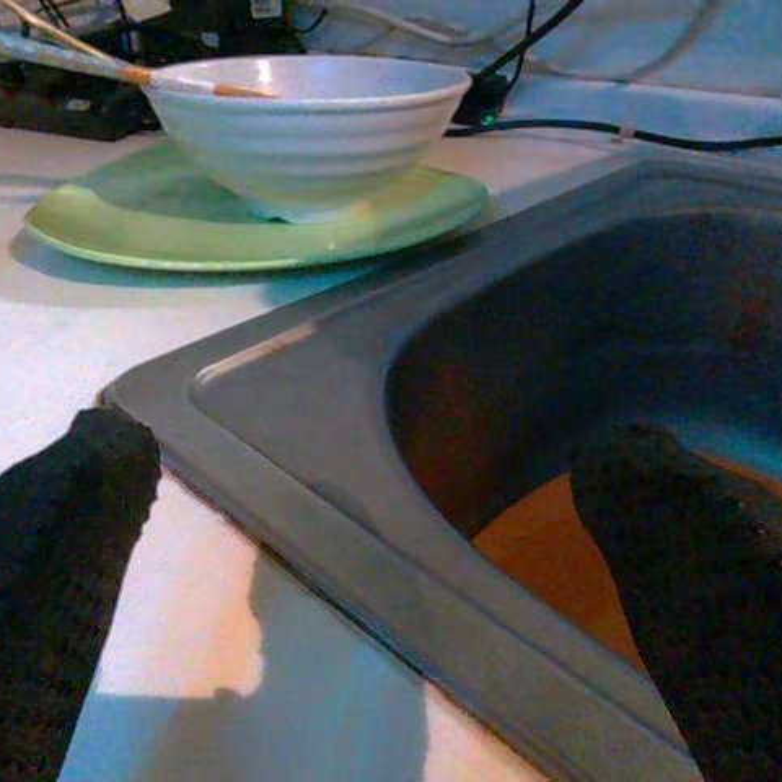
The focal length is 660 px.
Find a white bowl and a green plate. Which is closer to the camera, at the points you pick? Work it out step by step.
White bowl: at (347, 126), depth ≈ 26.8 cm
Green plate: at (145, 210), depth ≈ 35.0 cm
Compare the depths: 26.8 < 35.0
Answer: white bowl
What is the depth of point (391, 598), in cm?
14.0
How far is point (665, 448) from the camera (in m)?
0.09
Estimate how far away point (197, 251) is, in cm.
30.0
